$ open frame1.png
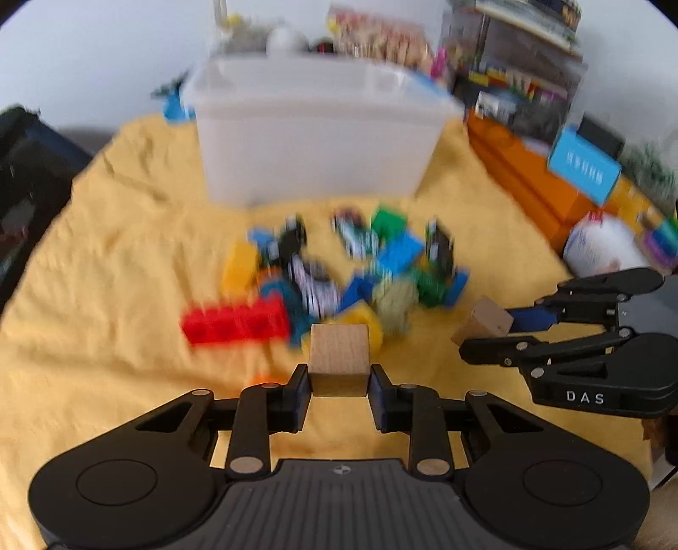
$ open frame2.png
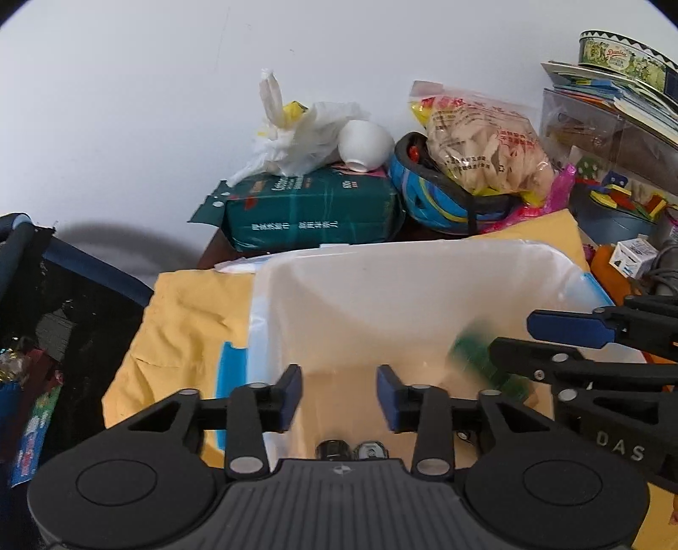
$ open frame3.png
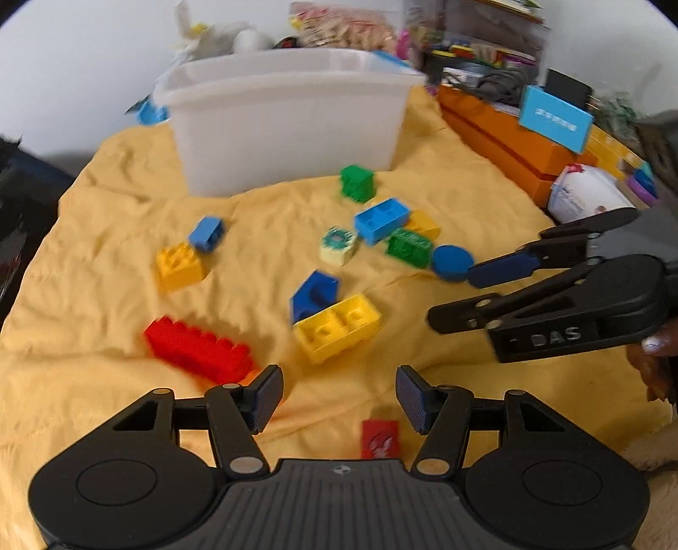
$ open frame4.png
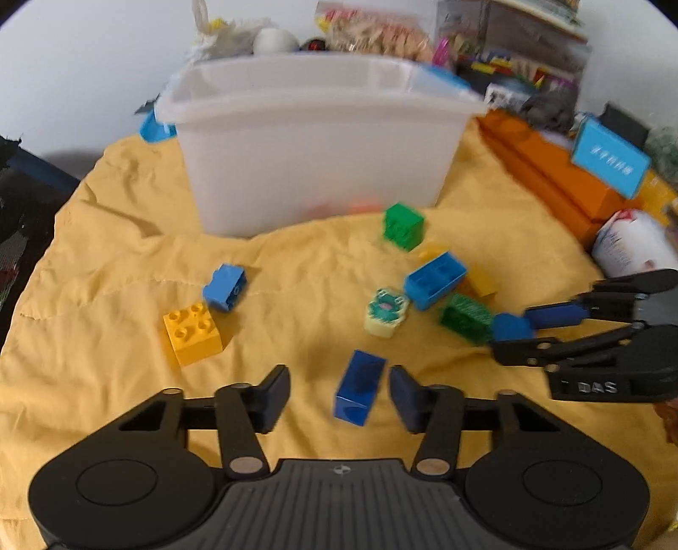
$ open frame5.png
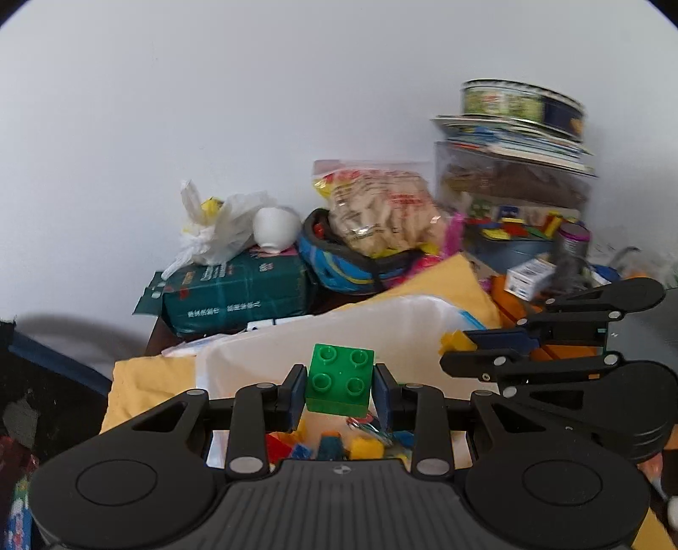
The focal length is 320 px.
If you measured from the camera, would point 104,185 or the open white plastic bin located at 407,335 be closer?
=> That's the open white plastic bin located at 407,335.
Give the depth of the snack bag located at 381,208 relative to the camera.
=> I'd estimate 52.6 centimeters.
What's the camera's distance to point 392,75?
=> Estimated at 52.7 centimeters.
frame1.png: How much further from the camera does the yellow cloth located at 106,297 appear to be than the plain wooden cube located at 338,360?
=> Close to 7.0 centimeters.
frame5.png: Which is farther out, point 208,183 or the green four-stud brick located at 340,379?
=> Point 208,183 is deeper.
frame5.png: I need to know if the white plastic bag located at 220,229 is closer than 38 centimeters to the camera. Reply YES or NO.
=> NO
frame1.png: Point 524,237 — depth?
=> Close to 33.3 centimeters.
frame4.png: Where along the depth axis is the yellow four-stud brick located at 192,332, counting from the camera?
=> Maybe 17.4 centimeters.
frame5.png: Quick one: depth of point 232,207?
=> Roughly 50.4 centimeters from the viewpoint.
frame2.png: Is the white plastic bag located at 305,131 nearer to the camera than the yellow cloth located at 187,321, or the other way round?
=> The yellow cloth is nearer the lens.
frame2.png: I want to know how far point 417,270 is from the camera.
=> 22.9 centimeters from the camera.
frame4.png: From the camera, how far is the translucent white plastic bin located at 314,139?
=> It's 20.2 centimeters away.
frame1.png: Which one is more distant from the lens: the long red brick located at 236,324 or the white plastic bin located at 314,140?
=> It's the white plastic bin.
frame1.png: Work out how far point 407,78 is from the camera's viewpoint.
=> I'd say 31.7 centimeters.
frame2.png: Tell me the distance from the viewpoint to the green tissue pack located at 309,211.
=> That's 43.6 centimeters.
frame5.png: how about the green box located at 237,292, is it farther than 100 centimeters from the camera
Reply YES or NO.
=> NO
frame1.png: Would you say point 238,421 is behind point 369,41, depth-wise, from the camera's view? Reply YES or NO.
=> NO
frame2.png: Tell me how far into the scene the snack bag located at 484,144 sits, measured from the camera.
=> About 39.2 centimeters.
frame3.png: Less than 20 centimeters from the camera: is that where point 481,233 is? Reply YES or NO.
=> NO
